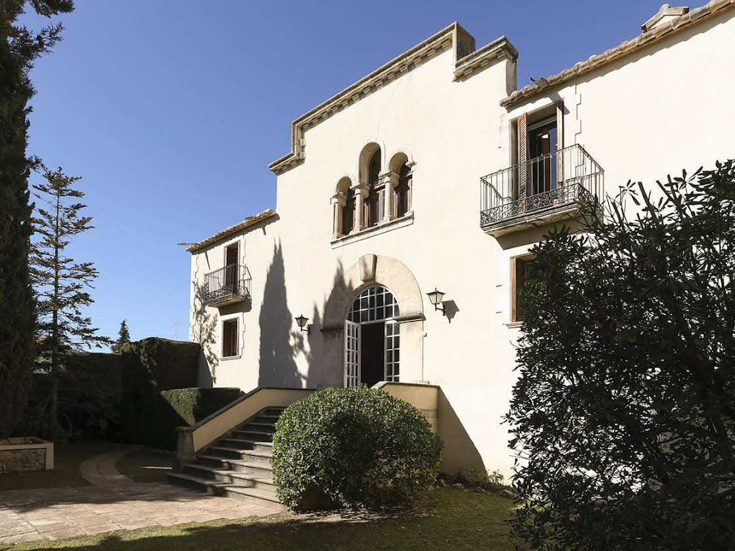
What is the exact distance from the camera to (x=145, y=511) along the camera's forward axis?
8436 mm

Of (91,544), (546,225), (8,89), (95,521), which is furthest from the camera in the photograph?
(546,225)

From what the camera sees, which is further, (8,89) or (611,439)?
(8,89)

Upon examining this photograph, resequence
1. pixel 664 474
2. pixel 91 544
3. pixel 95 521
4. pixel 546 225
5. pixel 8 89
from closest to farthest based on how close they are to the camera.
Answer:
pixel 664 474, pixel 8 89, pixel 91 544, pixel 95 521, pixel 546 225

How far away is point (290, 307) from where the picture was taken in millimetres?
15573

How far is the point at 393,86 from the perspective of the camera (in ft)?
44.3

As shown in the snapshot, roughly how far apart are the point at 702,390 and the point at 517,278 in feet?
26.3

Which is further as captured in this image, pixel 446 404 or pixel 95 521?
pixel 446 404

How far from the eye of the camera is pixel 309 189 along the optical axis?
15.5 m

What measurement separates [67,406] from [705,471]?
19867 mm

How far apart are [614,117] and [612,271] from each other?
25.2ft

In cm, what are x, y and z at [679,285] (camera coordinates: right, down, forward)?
(144, 5, 264)

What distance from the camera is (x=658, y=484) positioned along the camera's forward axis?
2.93 meters

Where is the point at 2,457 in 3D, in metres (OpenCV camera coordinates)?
(-7.97, 3.98, 12.13)

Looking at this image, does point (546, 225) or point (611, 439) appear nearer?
point (611, 439)

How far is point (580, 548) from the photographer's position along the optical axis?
3.06 meters

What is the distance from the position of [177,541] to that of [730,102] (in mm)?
9744

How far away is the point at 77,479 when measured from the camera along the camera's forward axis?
37.6ft

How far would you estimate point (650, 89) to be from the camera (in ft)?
30.8

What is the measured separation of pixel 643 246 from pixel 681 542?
1386 millimetres

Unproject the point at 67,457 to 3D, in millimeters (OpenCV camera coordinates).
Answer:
(-8064, 4887, 14996)

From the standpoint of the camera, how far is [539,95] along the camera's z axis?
10636 millimetres

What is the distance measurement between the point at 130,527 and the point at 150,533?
18.7 inches
